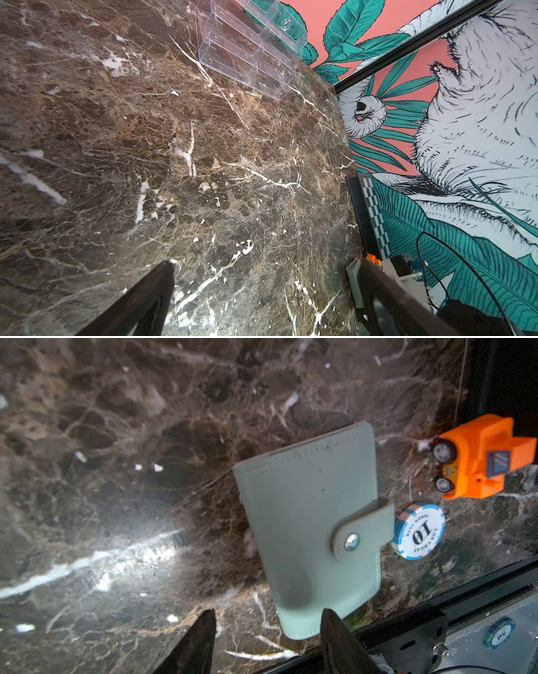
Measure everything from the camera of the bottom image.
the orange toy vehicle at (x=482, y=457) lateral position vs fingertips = 0.12 metres to the right.
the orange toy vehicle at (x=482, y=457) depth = 0.10 metres.
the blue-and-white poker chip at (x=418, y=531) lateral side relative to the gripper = Right.
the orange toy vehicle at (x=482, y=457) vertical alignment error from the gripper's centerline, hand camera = 0.07 metres up.
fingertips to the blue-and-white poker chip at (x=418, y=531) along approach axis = 0.05 metres.
